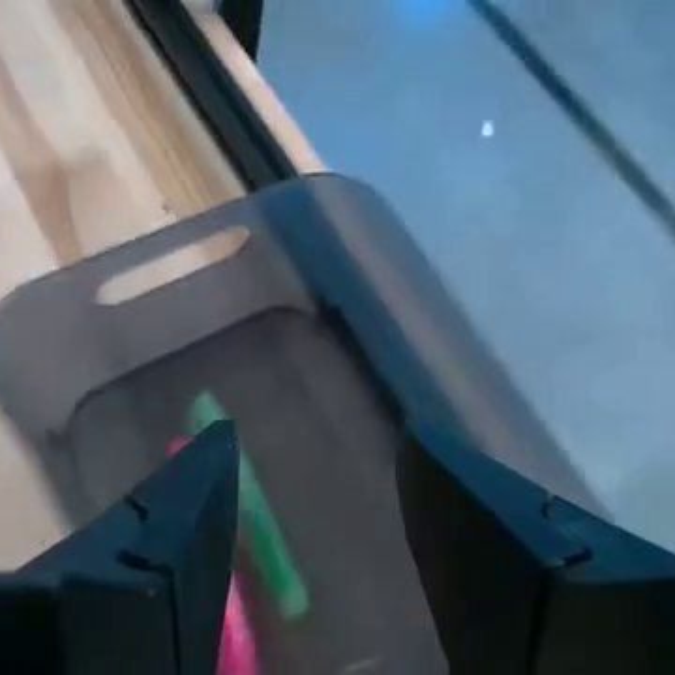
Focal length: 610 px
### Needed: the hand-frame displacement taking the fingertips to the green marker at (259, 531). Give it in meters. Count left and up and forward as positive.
(0.014, -0.091, 0.091)

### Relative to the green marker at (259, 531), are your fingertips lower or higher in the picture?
higher

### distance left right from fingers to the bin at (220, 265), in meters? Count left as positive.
0.032

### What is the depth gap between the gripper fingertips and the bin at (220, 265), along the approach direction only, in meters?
0.175

